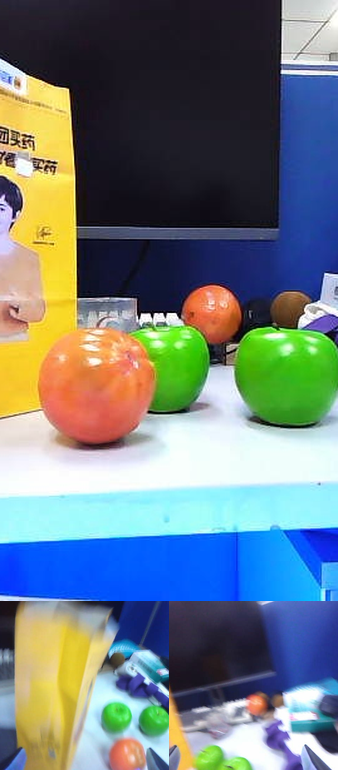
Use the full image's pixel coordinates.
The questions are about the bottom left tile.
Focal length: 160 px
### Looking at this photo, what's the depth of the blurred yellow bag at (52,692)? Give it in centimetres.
From where the picture was taken, the blurred yellow bag at (52,692) is about 20.0cm away.

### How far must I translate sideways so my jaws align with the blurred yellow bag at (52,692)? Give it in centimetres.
The lateral move that lines the hand up with the blurred yellow bag at (52,692) is 5.2cm to the left.

